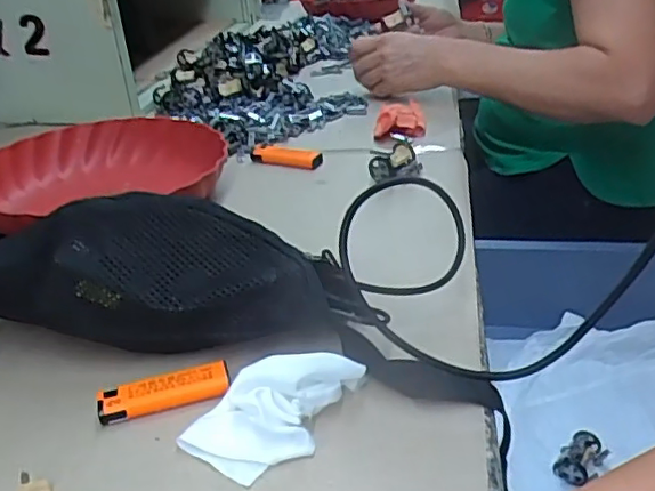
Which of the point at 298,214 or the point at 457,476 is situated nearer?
the point at 457,476

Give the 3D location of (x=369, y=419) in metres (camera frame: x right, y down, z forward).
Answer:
(0.024, 0.102, 0.393)

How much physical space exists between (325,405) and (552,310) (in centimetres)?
53.0

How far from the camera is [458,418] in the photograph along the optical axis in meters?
0.387

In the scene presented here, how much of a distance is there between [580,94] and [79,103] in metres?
0.672

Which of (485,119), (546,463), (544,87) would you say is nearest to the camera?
(546,463)

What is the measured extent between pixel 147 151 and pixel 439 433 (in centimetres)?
50.9

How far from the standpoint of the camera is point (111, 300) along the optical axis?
1.395ft

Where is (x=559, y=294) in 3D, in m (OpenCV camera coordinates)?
(0.288, 0.060, 0.833)

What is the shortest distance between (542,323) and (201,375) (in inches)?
21.59

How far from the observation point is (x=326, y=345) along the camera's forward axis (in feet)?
1.447

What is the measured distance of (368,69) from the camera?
0.880 m

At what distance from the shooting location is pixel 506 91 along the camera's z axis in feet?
2.529

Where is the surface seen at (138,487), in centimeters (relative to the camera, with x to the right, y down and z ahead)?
(-10.4, 13.2, 36.8)

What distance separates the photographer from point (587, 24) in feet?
2.354

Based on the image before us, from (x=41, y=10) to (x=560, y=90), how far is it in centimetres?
65.1

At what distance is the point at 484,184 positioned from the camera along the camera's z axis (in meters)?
0.960

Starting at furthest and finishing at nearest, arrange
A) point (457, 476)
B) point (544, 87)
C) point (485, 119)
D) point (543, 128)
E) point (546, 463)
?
point (485, 119), point (543, 128), point (544, 87), point (546, 463), point (457, 476)

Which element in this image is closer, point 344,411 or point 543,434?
point 344,411

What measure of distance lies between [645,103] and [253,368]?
569 millimetres

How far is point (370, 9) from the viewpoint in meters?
1.301

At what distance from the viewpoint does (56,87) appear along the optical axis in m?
0.945

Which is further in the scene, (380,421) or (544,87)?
(544,87)
